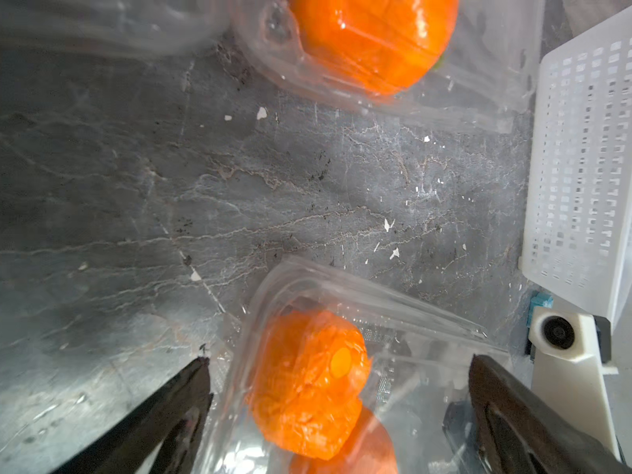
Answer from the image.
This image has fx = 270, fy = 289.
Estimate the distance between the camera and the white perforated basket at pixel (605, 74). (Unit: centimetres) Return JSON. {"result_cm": 27.2}
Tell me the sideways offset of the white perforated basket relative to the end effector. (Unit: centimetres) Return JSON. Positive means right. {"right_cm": 27.1}
